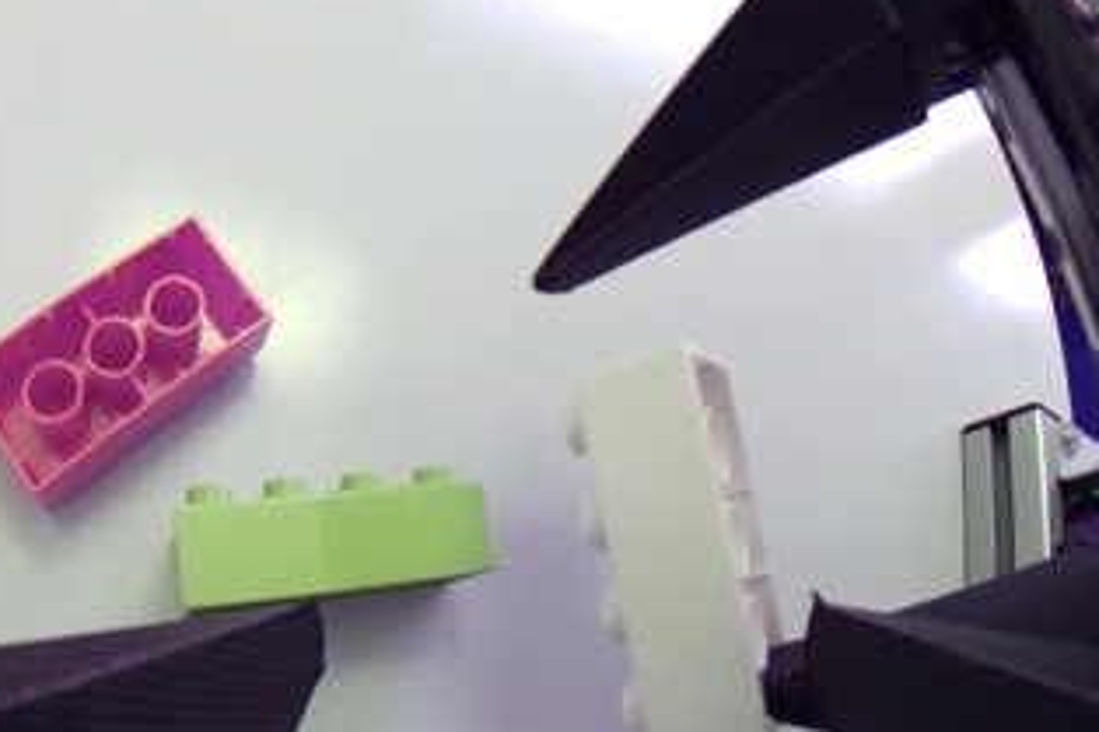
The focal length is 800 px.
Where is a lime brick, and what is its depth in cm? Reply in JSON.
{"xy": [334, 534], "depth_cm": 14.6}
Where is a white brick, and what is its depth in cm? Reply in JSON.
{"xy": [673, 551], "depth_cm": 11.7}
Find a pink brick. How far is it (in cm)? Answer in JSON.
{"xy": [113, 358], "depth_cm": 14.9}
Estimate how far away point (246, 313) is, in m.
0.163
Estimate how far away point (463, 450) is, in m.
0.197
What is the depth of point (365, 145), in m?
0.208
